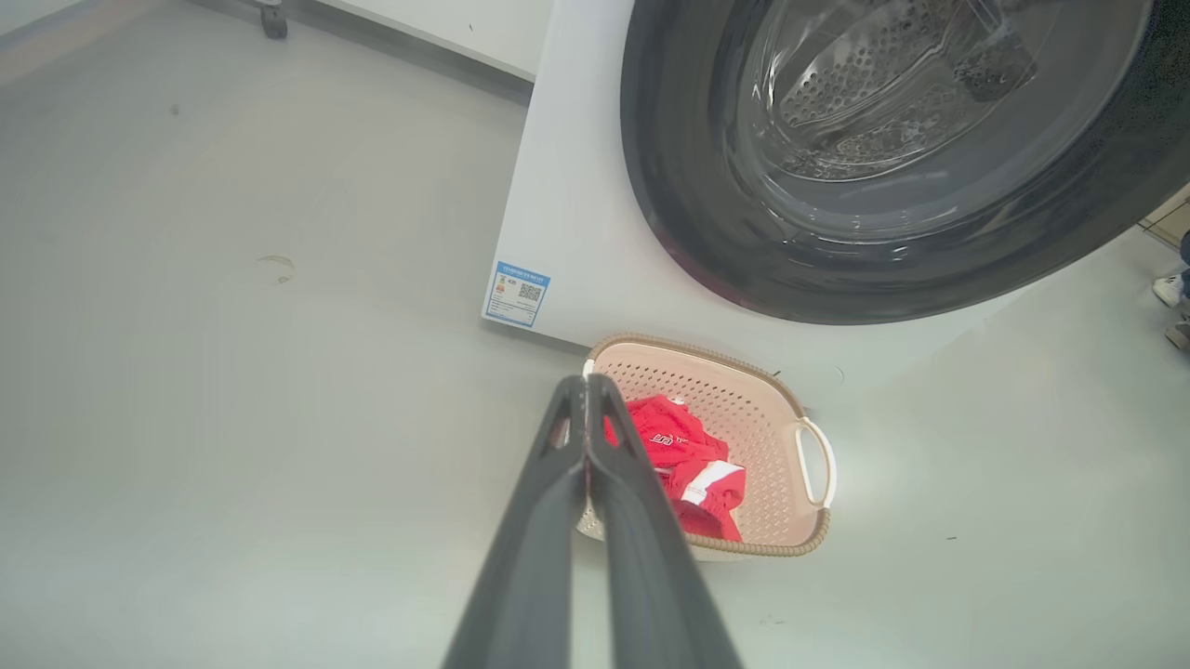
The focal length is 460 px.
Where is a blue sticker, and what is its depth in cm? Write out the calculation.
Pixel: (518, 284)
Edge pixels: (491, 288), (540, 303)
Size in the image = √((540 − 491)² + (303 − 288)²) = 51 px
True size ≈ 6.8 cm
Depth = focal length × true size ÷ size in the image = 460 × 6.8 ÷ 51 = 61.3 cm
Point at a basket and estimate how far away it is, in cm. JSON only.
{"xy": [746, 407], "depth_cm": 64.5}
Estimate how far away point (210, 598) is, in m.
0.412
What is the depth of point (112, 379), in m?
0.482
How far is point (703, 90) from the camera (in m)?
0.367
